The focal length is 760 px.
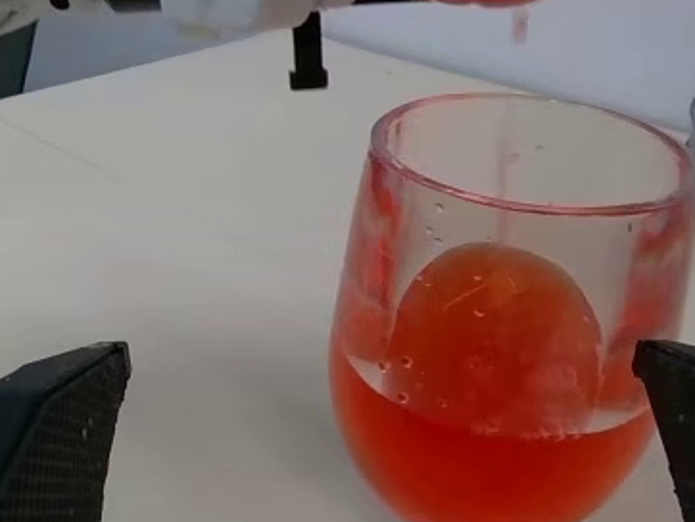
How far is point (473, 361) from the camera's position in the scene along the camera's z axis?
144mm

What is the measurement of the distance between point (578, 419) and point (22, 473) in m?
0.109

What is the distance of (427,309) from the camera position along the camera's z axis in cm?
14.8

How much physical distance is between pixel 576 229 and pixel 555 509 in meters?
0.057

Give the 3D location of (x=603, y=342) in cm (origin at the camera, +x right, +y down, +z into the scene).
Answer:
(4.8, 1.6, 14.5)

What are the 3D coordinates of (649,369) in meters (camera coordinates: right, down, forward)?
(0.041, 0.015, 0.104)

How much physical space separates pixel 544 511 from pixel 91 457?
100 millimetres

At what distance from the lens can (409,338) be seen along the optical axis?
15.0 centimetres

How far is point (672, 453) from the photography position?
0.323 feet

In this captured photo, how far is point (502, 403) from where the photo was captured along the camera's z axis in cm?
14.4

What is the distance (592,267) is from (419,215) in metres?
0.033

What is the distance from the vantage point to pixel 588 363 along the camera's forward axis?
144 mm

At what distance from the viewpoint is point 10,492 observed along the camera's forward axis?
0.062m

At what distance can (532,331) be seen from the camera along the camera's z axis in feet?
0.466

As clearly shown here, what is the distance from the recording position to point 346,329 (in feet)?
0.545

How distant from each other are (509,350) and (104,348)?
0.255ft

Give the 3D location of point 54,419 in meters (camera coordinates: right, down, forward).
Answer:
(-0.029, 0.016, 0.074)
